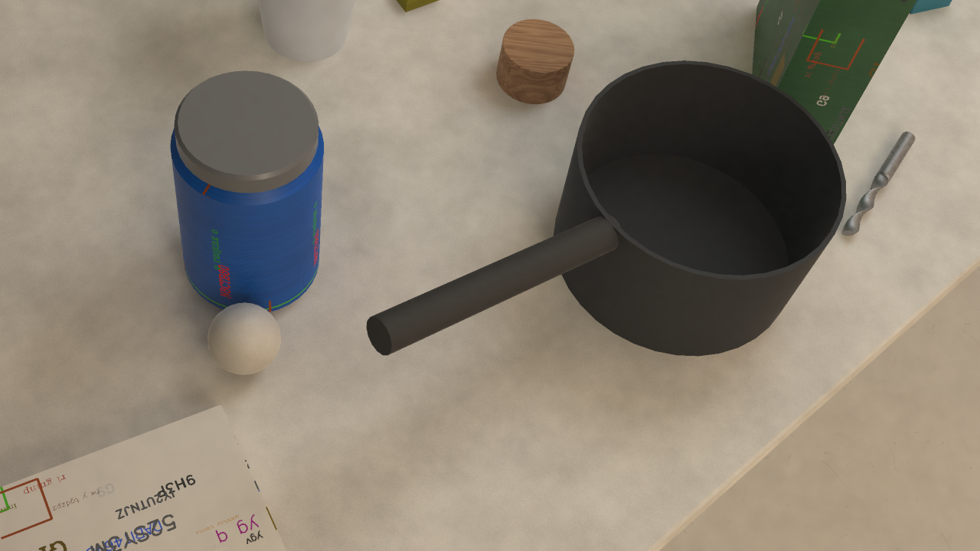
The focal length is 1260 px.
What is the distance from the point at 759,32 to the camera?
0.96 meters

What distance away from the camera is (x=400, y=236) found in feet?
2.73

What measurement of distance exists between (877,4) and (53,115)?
540mm

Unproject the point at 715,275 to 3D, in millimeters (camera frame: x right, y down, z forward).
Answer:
(131, 0, 731)

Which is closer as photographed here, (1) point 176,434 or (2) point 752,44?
(1) point 176,434

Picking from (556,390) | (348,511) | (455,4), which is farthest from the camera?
(455,4)

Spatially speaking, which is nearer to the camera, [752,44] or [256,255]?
[256,255]

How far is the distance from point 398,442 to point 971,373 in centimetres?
147.1

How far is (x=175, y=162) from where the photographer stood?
2.267ft

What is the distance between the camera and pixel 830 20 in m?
0.80

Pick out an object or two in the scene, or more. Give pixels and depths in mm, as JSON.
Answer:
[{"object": "ball", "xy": [243, 338], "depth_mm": 728}]

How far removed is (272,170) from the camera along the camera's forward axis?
0.67 meters

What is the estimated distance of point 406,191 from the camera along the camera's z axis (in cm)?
85.2

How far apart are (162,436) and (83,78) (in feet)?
0.95

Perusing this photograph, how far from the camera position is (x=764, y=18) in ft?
3.13

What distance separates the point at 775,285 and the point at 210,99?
1.130 feet

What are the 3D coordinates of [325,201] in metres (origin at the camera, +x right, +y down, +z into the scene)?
(-0.110, -0.049, 0.838)

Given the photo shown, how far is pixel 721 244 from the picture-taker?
85.9cm
